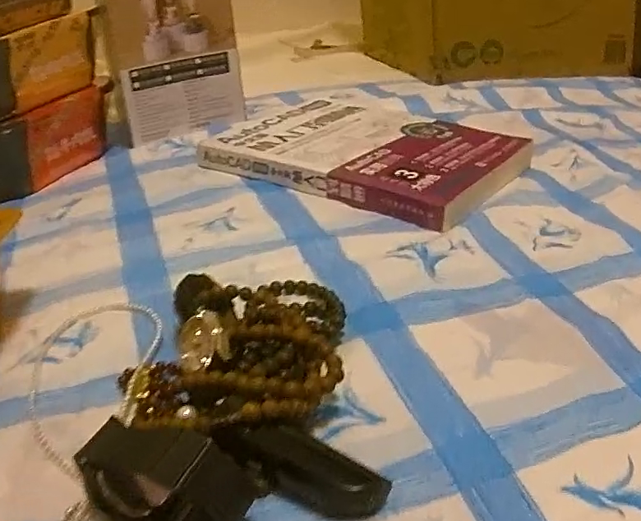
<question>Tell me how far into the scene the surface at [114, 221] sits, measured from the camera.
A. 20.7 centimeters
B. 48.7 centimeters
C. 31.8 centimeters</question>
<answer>B</answer>
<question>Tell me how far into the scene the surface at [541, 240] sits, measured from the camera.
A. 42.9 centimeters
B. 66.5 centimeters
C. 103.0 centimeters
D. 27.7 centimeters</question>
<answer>A</answer>
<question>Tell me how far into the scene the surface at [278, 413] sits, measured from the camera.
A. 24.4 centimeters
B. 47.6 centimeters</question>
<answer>A</answer>
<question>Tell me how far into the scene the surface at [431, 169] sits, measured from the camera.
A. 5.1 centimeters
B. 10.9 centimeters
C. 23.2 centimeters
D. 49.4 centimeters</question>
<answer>D</answer>
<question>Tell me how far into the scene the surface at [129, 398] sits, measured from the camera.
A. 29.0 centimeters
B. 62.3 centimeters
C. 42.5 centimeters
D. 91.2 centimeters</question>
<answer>A</answer>
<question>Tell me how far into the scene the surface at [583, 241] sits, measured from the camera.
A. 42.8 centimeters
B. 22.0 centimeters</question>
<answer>A</answer>
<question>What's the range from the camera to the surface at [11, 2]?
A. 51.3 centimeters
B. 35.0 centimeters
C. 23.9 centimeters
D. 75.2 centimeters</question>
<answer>A</answer>
